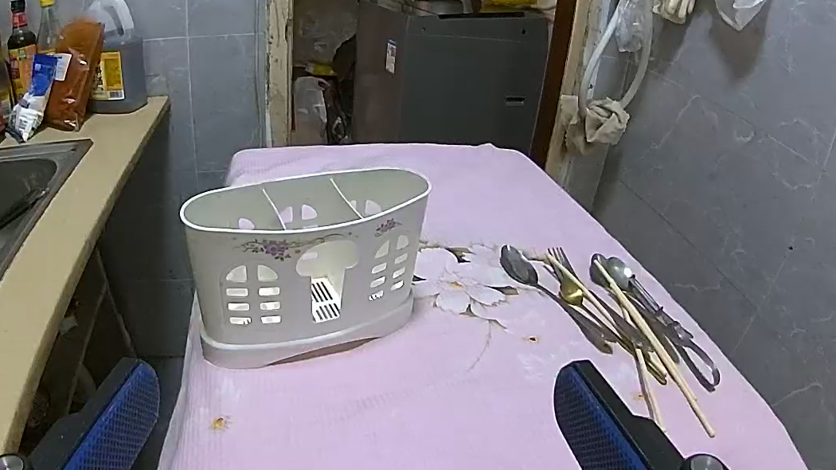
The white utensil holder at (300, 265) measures 174 millimeters across.
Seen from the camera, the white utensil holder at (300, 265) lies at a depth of 334 millimeters.
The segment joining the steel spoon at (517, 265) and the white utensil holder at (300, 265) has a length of 260 millimeters.
